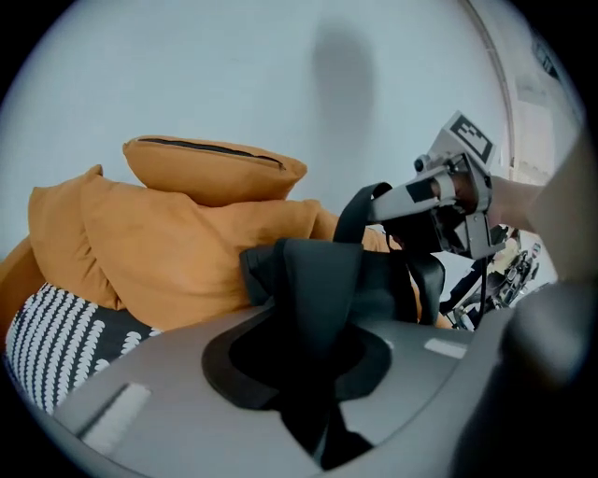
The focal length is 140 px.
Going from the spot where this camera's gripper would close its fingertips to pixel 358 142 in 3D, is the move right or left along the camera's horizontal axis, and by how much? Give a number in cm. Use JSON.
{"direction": "right", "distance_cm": 17.4}

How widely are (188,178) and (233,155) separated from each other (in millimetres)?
88

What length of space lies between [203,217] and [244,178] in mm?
95

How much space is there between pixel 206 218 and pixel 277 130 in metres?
0.288

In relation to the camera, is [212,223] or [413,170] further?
[413,170]

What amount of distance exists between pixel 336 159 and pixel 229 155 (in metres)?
0.309

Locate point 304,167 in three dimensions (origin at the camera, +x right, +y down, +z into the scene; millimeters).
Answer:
(9, -133, 248)

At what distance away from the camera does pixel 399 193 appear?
11.0 cm

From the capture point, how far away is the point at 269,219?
21.6 cm

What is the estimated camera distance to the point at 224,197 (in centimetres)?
23.5

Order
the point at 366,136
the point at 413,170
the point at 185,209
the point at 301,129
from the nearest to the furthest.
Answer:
the point at 185,209 → the point at 301,129 → the point at 366,136 → the point at 413,170

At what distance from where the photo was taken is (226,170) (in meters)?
0.209

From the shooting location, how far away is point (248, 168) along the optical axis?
0.218 meters

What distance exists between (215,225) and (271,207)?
0.303 ft

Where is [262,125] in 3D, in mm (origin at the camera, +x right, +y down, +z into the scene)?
(-94, -284, 294)

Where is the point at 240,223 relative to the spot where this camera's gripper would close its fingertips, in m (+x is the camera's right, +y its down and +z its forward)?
(-0.096, -0.075, 0.092)

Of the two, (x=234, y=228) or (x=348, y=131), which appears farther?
(x=348, y=131)

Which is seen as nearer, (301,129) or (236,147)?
(236,147)

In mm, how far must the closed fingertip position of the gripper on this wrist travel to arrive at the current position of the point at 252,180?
215

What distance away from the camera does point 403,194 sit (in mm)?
108

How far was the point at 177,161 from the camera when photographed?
6.88 inches

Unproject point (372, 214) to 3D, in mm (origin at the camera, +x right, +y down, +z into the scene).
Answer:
(71, -23, 128)

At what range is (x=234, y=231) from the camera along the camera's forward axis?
19.5 centimetres

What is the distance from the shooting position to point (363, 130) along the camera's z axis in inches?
13.94

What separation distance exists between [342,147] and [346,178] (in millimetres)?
97

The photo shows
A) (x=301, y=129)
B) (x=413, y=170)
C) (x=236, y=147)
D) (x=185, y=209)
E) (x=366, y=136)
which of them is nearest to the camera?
(x=185, y=209)
